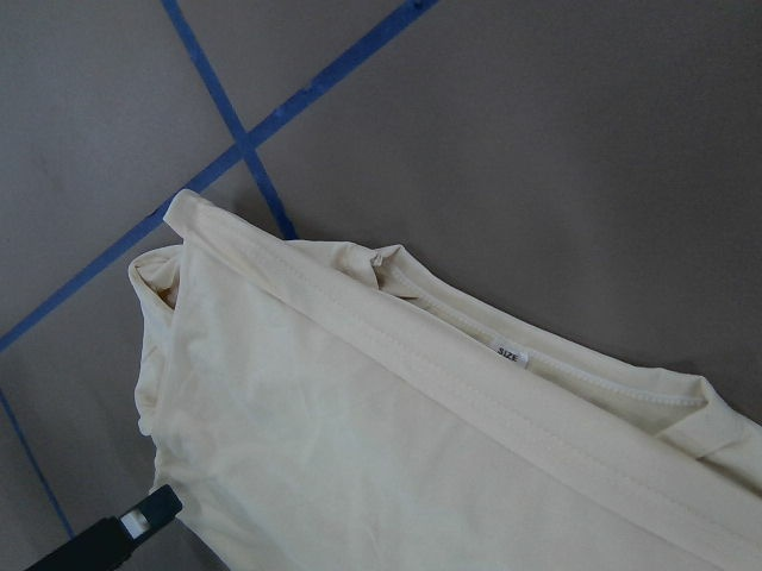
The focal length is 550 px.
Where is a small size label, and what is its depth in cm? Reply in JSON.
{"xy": [498, 345], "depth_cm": 27.1}
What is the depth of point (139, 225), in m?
0.371
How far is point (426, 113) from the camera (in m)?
0.263
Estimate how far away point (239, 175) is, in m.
0.322
